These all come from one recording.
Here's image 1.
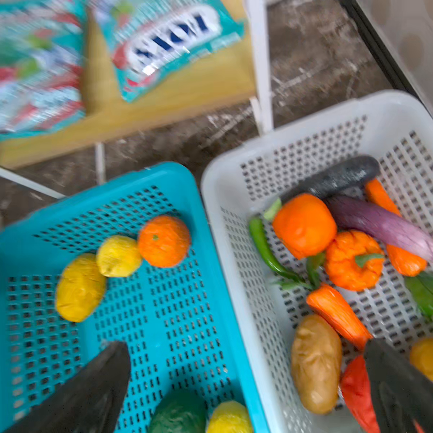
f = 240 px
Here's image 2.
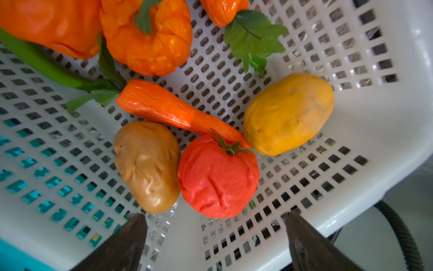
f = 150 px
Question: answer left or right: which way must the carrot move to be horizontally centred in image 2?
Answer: Right.

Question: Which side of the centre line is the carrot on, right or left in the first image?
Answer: Right.

